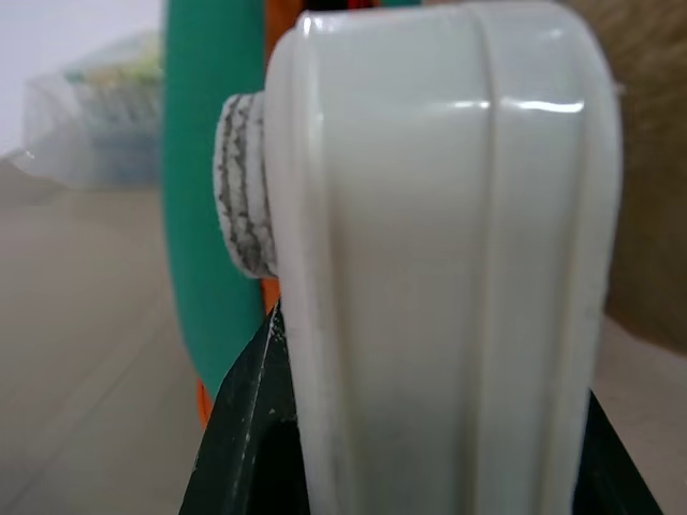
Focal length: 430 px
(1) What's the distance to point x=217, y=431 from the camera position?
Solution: Approximately 60 mm
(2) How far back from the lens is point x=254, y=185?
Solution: Approximately 63 mm
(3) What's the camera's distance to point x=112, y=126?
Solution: Approximately 437 mm
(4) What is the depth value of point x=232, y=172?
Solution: Approximately 64 mm
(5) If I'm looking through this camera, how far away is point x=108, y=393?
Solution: Approximately 269 mm
